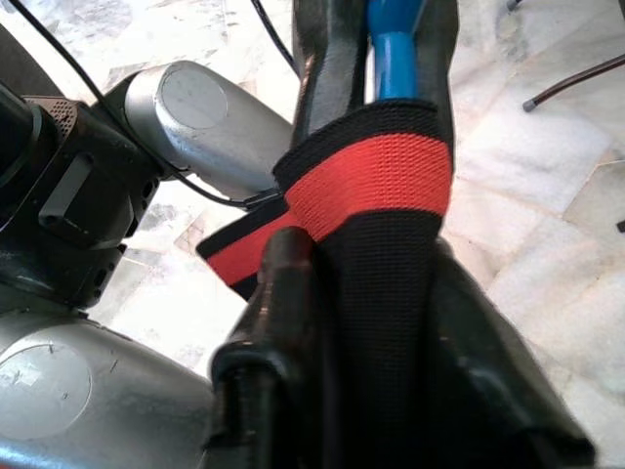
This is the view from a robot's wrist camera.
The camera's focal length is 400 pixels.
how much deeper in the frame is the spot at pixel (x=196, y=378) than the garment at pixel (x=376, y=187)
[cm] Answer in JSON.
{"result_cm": 23.7}
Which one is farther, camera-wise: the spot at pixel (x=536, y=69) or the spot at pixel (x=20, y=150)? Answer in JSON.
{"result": "spot at pixel (x=536, y=69)"}
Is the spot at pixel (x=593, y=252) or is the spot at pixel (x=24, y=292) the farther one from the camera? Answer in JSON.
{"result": "spot at pixel (x=593, y=252)"}
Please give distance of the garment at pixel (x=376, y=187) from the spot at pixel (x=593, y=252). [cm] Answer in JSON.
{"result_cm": 95.8}
